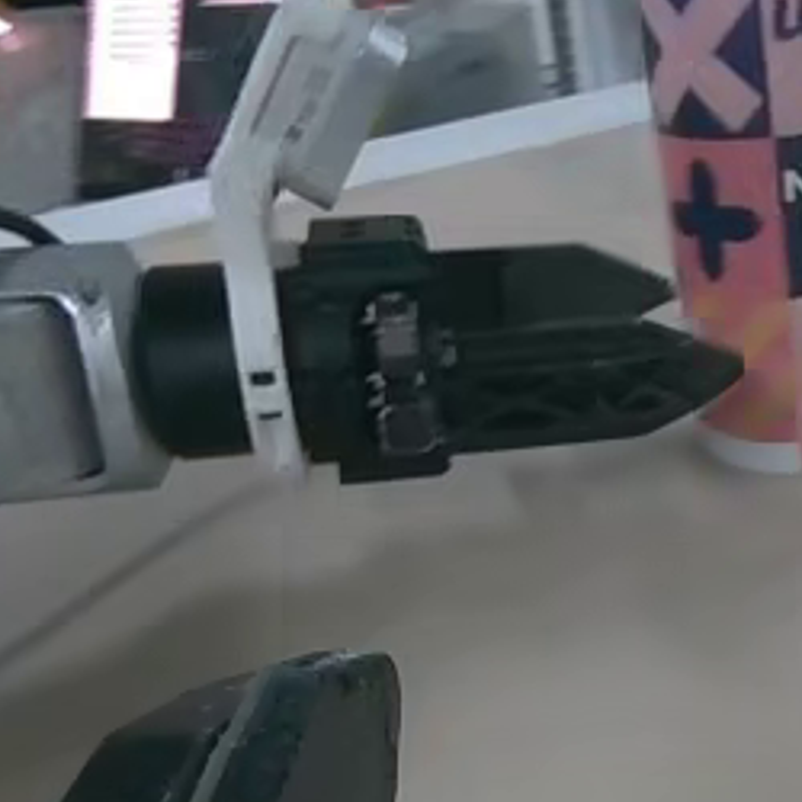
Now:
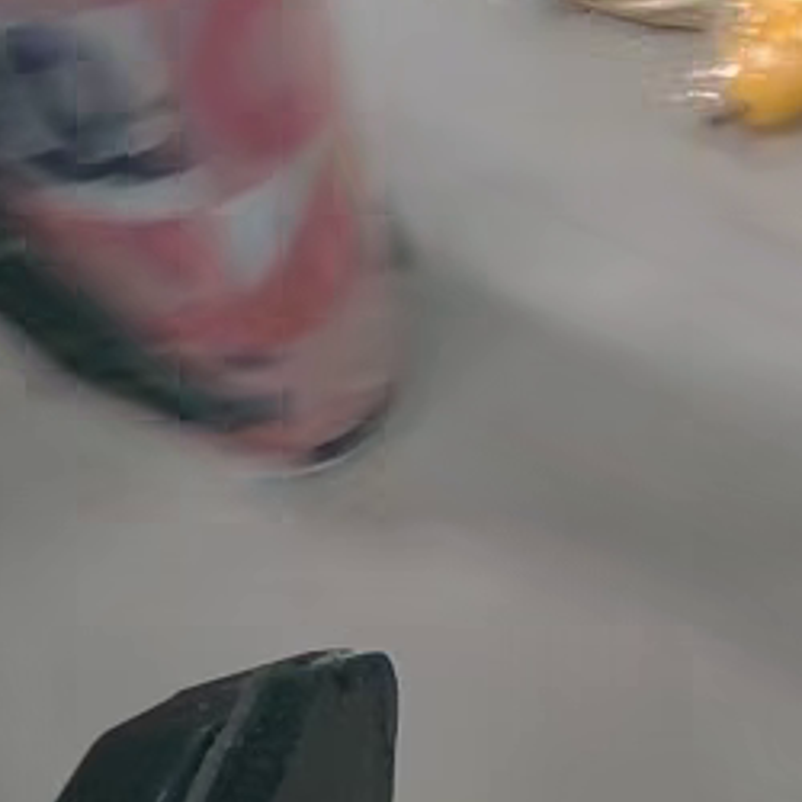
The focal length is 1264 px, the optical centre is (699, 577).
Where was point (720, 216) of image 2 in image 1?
out of view
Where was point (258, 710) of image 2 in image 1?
on the gripper
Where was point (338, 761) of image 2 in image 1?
on the gripper
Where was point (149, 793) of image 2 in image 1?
on the gripper
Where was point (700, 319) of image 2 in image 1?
out of view
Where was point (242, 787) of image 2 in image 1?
on the gripper
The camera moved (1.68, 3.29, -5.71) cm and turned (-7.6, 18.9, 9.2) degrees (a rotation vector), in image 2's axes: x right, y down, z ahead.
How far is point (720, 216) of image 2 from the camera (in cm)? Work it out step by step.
Same point in image 1: out of view, so can't triangulate
Depth by eye ≈ 38.7 cm
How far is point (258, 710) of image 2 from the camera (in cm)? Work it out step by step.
Same point in image 1: it moves with the camera, so can't triangulate
Depth by eye ≈ 7.7 cm
